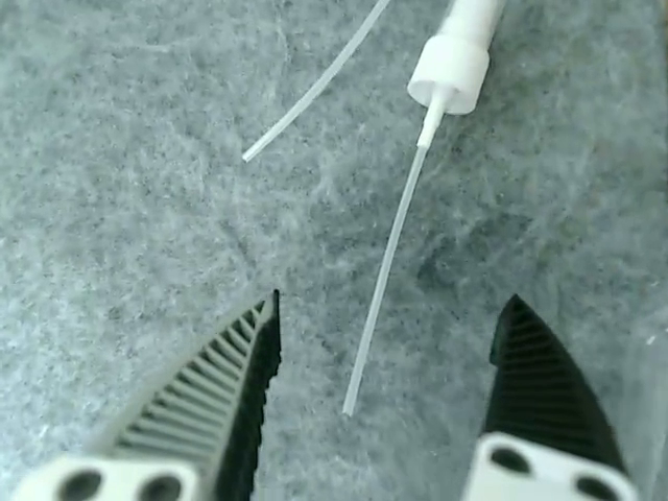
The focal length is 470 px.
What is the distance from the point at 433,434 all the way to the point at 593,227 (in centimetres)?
8.5

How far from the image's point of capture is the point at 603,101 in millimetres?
153

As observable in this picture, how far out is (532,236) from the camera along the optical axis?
0.153 meters

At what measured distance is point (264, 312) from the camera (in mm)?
117

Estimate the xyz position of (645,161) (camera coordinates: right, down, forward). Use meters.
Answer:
(0.100, -0.030, 0.151)

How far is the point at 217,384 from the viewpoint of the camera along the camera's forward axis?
93mm

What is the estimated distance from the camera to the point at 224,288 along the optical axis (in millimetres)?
161

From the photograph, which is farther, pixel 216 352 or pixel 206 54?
pixel 206 54

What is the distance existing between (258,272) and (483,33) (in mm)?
103

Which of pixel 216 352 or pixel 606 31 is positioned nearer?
pixel 216 352

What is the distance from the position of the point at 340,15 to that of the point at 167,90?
0.064m

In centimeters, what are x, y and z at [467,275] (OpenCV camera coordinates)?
(4.4, 0.7, 15.5)

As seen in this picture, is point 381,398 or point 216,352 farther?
point 381,398

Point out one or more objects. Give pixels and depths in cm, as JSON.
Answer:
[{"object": "tube", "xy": [388, 262], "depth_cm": 15.6}, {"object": "cap", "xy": [459, 53], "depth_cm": 14.0}]

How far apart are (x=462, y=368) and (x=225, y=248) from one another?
8.9 cm

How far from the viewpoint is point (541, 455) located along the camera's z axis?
0.074 m

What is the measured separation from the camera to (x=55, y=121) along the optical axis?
0.542ft

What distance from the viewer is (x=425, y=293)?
15.5 centimetres
